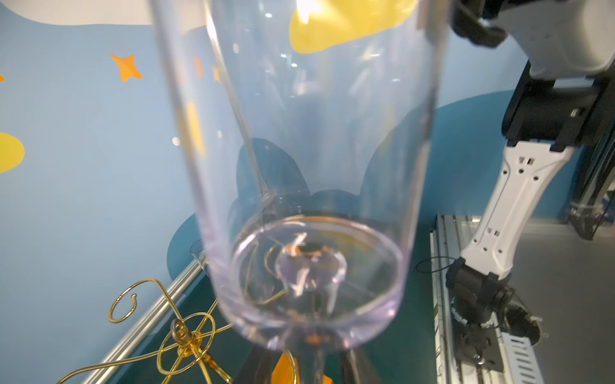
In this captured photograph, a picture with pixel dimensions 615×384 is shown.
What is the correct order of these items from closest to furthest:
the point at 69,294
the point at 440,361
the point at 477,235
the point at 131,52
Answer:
the point at 477,235 < the point at 440,361 < the point at 69,294 < the point at 131,52

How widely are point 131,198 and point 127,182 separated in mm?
40

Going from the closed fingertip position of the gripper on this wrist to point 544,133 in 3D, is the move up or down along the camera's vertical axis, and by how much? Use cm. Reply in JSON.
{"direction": "up", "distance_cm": 15.0}

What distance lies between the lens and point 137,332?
0.56 meters

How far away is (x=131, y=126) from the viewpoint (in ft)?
1.84

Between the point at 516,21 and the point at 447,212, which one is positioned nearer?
the point at 516,21

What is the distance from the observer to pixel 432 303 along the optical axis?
0.50 m

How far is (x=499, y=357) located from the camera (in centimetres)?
38.3

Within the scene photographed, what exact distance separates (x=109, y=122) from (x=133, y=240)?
0.917ft

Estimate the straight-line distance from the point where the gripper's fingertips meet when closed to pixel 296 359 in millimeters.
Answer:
20

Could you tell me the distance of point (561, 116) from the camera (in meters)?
0.28

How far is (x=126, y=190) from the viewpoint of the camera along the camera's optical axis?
21.92 inches

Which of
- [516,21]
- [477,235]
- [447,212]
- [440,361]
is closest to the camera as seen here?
[516,21]

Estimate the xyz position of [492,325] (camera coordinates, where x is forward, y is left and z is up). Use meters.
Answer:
(0.398, -0.350, -0.193)

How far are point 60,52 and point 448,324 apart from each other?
96.3 cm

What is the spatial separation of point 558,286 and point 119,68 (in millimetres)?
1120

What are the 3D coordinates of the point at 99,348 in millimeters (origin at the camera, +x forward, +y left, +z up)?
(515, 488, -301)

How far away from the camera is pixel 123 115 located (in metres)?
0.55

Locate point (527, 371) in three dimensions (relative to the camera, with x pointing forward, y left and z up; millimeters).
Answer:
(365, -383, -249)

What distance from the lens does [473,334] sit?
1.332 ft

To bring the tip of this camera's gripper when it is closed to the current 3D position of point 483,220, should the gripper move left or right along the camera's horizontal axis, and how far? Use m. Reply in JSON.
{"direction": "right", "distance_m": 0.294}

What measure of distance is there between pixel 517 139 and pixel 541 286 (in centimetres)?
37.0

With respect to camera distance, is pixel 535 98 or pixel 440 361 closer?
pixel 535 98

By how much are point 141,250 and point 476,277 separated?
0.77 meters

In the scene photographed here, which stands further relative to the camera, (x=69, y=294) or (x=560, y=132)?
(x=69, y=294)

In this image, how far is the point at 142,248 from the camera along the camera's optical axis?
593 mm

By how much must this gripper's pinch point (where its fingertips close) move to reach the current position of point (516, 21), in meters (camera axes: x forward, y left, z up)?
(0.078, -0.169, 0.193)
